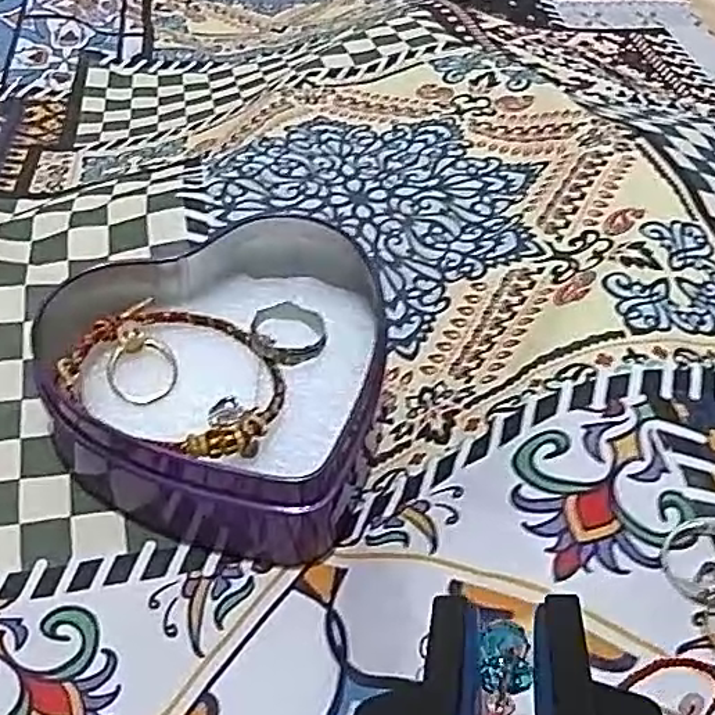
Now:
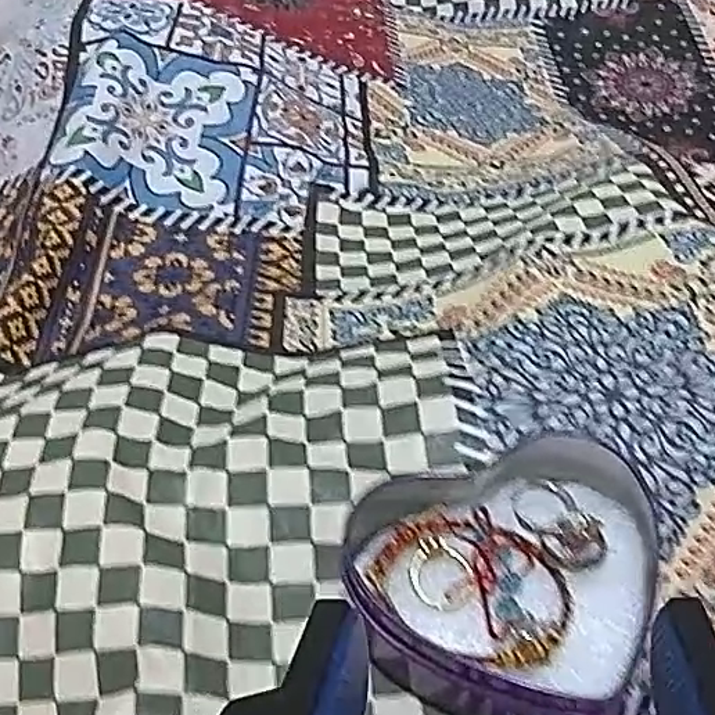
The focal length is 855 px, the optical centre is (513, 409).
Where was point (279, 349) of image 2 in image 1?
[23, 193]
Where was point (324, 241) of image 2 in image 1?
[90, 103]
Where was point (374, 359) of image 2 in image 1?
[113, 187]
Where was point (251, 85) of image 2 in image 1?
out of view
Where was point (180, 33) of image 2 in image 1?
out of view
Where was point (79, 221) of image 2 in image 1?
out of view
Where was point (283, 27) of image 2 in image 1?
out of view
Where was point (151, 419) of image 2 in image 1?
out of view
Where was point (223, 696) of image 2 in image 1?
out of view
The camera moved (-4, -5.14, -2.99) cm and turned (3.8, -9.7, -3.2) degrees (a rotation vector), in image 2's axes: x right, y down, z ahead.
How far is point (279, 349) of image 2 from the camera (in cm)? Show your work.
Match in image 1: (23, 193)
Lens distortion: too large to triangulate
Depth ≈ 36.9 cm
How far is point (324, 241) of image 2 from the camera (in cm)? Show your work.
Match in image 1: (90, 103)
Lens distortion: too large to triangulate
Depth ≈ 46.5 cm
